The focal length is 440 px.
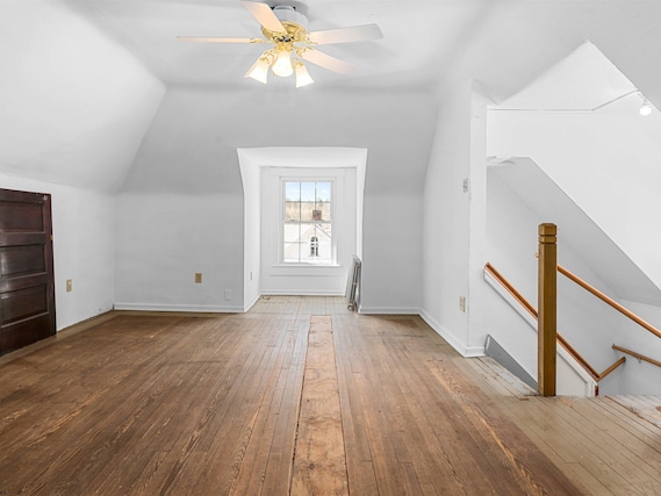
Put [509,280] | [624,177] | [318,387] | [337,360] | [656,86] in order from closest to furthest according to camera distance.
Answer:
[656,86]
[318,387]
[337,360]
[624,177]
[509,280]

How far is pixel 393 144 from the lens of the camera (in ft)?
16.5

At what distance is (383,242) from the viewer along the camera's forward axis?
18.4 ft

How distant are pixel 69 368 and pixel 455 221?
3.42m

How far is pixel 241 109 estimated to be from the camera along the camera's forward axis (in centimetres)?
473

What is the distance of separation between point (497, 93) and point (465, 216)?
103 centimetres

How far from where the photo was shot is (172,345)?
4002 mm

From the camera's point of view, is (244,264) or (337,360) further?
(244,264)

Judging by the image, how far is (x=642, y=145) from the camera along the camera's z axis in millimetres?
4309

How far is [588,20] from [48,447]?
3453 mm

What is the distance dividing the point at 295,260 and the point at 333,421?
4.96 m

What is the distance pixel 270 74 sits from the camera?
4137 mm

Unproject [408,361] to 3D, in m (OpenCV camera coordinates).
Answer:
(0.63, 0.92, 3.58)

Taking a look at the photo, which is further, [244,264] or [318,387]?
[244,264]

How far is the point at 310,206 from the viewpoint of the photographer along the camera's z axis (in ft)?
23.8

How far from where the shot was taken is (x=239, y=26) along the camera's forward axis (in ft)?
10.4

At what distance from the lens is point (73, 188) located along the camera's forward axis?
466 cm

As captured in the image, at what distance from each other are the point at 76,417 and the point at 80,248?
2891 mm

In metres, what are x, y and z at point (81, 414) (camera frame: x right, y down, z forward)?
(-1.40, 0.94, 2.49)

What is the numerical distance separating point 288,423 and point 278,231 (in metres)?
5.00

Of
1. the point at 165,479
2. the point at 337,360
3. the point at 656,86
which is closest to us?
the point at 165,479

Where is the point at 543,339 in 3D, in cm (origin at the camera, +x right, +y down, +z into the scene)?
(136, 59, 286)
